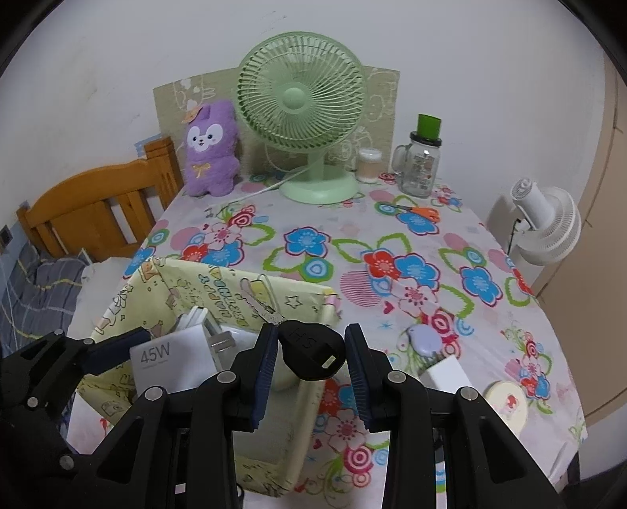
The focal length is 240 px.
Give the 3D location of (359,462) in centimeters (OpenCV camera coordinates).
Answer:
(4.2, 18.3, 15.6)

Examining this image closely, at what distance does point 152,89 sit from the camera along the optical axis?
401 mm

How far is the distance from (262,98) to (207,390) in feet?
1.264

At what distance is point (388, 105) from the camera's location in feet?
1.630

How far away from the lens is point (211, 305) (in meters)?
0.226

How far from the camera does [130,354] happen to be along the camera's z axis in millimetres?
111

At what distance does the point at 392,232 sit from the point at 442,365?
0.826 ft

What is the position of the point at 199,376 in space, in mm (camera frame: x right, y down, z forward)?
(-63, 67, 112)

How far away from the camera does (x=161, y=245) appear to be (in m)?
0.381

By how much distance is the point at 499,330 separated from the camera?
9.77 inches

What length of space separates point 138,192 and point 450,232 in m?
0.781

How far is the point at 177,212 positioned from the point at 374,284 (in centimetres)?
42.4

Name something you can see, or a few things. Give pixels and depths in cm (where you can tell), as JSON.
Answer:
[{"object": "green fan", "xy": [302, 104], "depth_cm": 31.1}, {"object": "silver key blade", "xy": [259, 305], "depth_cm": 20.9}, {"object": "white card", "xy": [450, 374], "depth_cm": 19.4}, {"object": "round cream disc", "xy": [507, 404]}, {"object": "jar mug", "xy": [422, 164], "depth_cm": 46.0}, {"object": "lilac oval tag", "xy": [425, 340], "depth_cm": 24.0}]

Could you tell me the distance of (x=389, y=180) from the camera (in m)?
0.569

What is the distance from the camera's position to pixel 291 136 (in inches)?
14.26

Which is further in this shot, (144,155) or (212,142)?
(144,155)

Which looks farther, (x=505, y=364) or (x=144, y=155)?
(x=144, y=155)

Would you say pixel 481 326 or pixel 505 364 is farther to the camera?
pixel 481 326
